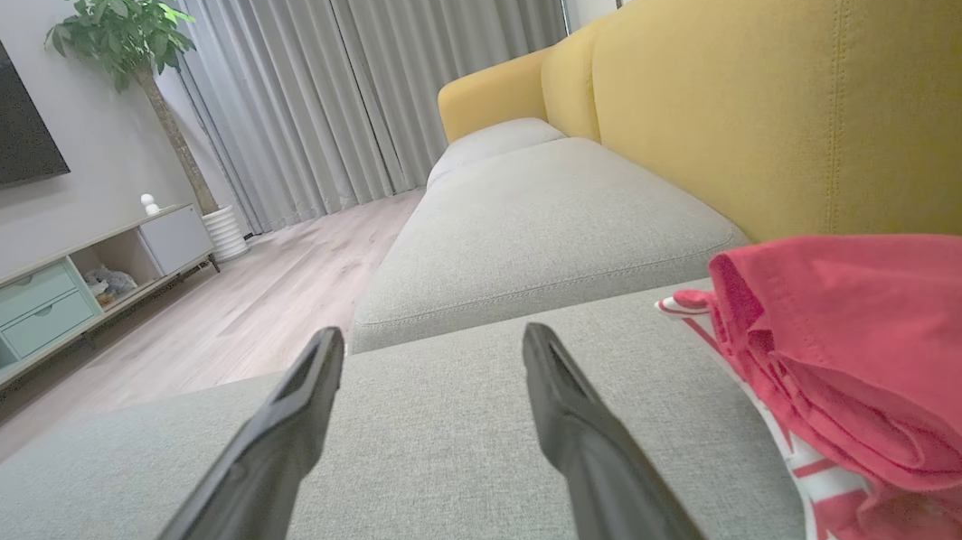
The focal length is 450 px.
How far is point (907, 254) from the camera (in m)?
0.18
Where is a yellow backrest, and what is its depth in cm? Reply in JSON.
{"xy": [798, 68], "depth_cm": 43.6}
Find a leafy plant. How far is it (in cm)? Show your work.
Location: (119, 32)
Edge pixels: (55, 49), (167, 5)
Size in pixels = √((167 - 55)² + (49 - 5)²) = 120 px
Physical size ≈ 70.8 cm
Distance from the camera = focal length · physical size / size in pixels = 450 · 70.8 / 120 = 265.5 cm
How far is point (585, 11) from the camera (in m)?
2.44
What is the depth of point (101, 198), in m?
2.60
